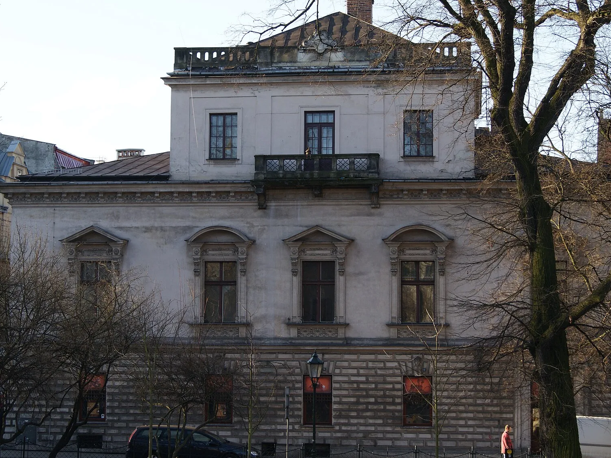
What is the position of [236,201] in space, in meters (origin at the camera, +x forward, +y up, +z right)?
(35.16, 1.10, -2.73)

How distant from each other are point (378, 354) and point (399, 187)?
6.45 meters

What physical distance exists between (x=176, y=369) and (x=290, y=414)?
7.24 metres

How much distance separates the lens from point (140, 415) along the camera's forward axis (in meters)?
34.6

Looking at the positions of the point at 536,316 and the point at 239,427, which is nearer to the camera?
the point at 536,316

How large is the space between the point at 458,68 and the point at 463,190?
1300cm

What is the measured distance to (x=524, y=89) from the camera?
58.9ft

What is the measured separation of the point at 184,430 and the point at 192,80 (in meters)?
15.0

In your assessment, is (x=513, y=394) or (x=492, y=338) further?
(x=513, y=394)

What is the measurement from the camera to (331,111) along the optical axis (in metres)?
35.4

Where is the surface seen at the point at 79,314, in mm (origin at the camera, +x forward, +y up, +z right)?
(27881, -2681, -7095)

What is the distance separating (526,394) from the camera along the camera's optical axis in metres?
33.5

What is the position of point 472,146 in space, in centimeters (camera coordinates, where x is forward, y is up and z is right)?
(3293, 307, 620)

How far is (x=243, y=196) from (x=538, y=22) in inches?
744

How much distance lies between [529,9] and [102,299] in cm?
1830

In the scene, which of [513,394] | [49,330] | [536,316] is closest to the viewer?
[536,316]

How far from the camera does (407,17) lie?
17.6 meters

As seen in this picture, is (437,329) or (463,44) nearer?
(463,44)

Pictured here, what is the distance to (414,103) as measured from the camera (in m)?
34.9

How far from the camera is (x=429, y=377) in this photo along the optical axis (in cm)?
3385

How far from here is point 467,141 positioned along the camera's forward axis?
3455 centimetres

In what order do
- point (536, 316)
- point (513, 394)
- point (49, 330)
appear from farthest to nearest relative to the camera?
point (513, 394), point (49, 330), point (536, 316)

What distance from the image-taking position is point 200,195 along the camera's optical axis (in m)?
35.3
